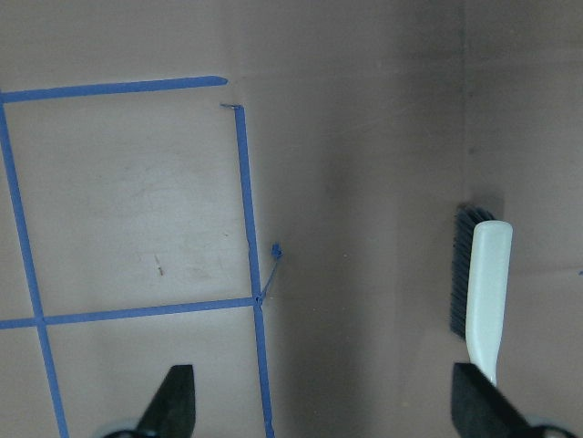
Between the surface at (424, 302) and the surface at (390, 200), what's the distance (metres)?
They're about 0.127 m apart.

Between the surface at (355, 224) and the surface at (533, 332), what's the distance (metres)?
They're about 0.253 m apart.

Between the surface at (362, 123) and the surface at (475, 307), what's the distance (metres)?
They're about 0.223 m apart.

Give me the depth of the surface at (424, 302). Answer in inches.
Around 19.1 in.

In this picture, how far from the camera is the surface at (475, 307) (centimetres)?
About 43.3 cm.

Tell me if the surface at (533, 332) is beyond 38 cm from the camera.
Yep

